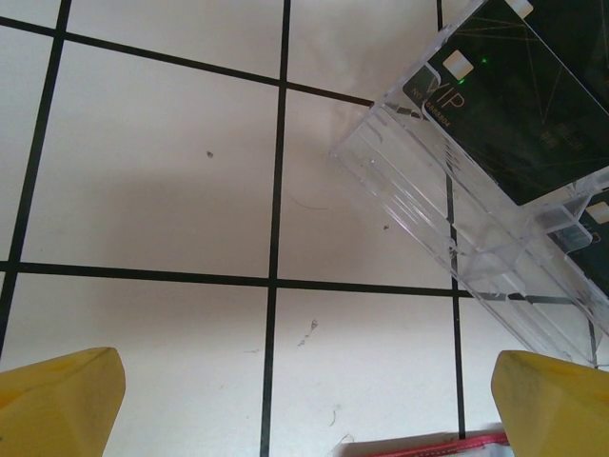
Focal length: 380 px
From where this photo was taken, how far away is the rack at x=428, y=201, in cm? The rack at x=428, y=201 sits about 20.5 centimeters away.
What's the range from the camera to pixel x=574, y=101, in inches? 5.9 inches, roughly.
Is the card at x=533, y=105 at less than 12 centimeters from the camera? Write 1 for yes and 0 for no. 0
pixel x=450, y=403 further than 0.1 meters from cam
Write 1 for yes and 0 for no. 1
